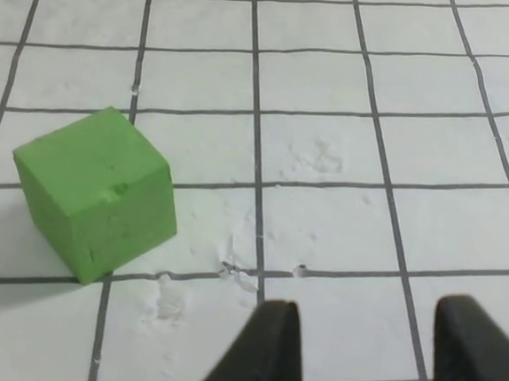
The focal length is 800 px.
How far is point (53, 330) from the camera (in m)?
0.239
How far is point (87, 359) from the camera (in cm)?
23.3
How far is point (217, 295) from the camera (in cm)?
25.3
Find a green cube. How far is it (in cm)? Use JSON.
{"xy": [93, 172], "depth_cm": 23.8}
